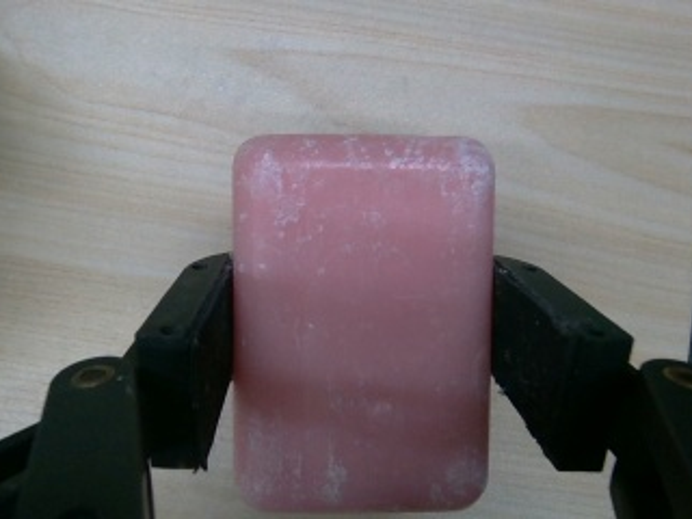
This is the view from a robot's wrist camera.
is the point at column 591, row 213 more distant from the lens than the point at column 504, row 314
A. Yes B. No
A.

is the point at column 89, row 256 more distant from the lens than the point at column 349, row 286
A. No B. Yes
B.

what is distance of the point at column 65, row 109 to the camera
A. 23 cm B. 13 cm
B.

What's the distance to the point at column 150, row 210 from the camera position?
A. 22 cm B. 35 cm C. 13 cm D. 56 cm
C.

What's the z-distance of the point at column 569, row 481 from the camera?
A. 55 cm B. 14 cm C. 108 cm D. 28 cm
B.

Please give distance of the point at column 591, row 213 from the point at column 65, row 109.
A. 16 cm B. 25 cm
A.

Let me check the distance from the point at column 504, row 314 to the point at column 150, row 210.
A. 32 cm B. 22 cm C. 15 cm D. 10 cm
D.

